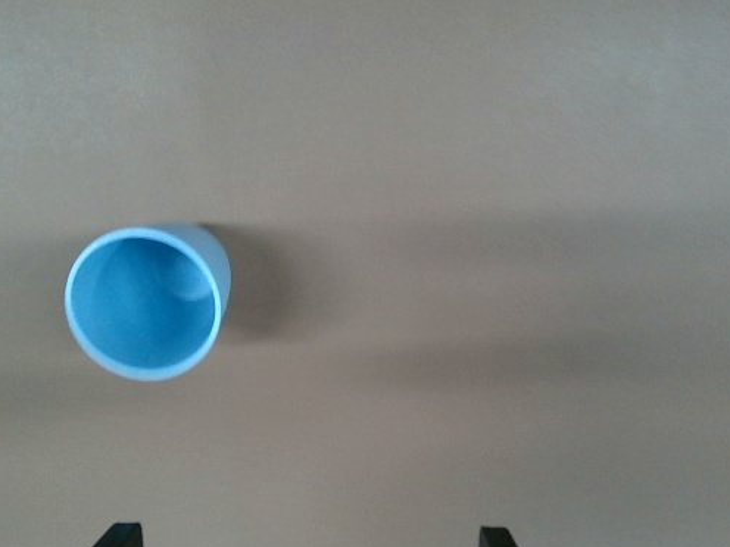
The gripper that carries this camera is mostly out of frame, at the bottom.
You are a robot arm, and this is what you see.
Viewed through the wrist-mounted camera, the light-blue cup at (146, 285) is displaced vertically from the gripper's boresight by 6.5 centimeters up.
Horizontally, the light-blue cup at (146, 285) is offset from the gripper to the left.
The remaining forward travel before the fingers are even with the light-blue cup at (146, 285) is 22.0 centimeters.
